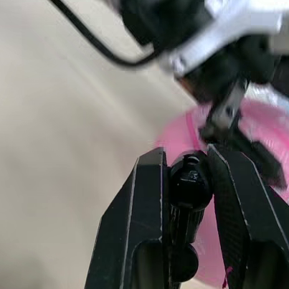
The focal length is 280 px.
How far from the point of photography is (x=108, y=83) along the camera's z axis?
405mm

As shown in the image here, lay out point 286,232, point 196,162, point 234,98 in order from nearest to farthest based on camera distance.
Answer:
point 286,232 → point 196,162 → point 234,98

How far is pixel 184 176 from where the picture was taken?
86 millimetres

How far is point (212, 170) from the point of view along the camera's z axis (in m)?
0.091

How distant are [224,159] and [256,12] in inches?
3.10

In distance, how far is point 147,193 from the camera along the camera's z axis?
0.225ft

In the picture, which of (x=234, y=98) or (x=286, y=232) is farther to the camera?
(x=234, y=98)

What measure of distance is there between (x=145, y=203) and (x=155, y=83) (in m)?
0.403

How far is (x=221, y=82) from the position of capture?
16.4 cm

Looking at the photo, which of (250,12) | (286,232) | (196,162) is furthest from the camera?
(250,12)

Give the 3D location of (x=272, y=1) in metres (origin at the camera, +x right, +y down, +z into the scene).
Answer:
(0.055, -0.061, 0.114)

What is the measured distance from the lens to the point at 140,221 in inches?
2.43

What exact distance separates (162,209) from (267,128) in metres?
0.152

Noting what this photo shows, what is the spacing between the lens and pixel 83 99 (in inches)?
14.37

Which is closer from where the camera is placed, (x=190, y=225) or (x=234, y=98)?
(x=190, y=225)

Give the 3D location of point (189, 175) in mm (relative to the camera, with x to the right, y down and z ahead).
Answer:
(14, 10, 86)

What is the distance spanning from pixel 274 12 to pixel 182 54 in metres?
0.050

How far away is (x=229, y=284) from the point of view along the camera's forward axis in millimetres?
72

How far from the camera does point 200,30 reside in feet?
0.457

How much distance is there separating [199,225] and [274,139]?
4.56 inches

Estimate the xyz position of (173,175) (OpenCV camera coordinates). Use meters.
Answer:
(0.009, 0.009, 0.087)

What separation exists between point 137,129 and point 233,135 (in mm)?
220
